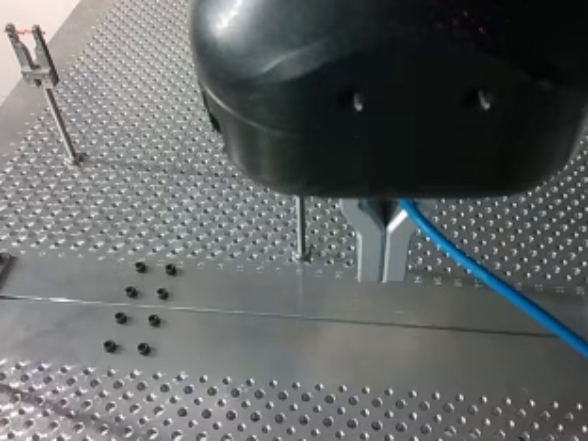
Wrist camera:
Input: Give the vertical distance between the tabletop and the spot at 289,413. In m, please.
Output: approx. 0.000 m
